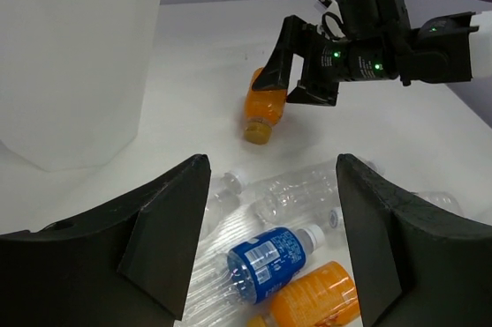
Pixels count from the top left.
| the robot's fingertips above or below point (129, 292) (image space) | Above |
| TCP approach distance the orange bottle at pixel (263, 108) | 0.261 metres |
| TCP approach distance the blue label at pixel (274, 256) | 0.039 metres |
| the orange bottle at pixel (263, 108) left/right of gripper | Left |
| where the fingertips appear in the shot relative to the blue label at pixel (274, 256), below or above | Above |
